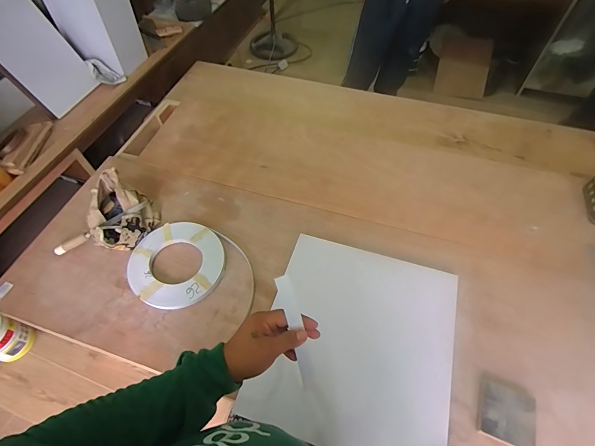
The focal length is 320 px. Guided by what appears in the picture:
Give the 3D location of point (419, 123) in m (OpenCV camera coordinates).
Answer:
(0.644, -0.524, 1.689)

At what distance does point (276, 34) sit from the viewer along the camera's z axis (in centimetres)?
253.0

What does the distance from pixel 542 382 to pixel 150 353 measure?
3.144 ft

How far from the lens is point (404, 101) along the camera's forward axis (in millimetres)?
1796

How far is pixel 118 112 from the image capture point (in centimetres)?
181.4

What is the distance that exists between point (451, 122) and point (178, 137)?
129.3 centimetres

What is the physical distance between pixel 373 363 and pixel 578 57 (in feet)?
7.583

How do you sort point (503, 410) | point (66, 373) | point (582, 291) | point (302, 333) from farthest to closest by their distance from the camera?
point (66, 373)
point (582, 291)
point (503, 410)
point (302, 333)

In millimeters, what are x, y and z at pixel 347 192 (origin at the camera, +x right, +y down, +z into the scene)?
(171, -103, 1098)

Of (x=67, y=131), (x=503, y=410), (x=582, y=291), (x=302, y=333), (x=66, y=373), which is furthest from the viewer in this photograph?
(x=67, y=131)

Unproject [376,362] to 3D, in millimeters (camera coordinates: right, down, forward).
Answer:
(187, 328, 754)

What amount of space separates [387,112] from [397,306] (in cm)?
130.9

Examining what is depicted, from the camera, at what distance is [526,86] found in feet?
6.959

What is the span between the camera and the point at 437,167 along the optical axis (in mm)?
1169

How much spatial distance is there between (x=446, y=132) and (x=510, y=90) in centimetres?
101.0

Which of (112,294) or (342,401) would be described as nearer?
(342,401)

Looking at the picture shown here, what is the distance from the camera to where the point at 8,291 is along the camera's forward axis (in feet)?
3.127

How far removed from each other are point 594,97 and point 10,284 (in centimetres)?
240.8

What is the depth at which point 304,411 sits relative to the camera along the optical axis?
0.729 metres

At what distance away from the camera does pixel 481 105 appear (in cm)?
215.6

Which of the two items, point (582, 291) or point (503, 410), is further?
point (582, 291)

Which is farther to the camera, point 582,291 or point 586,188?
point 586,188

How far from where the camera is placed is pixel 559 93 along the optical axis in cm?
206.0
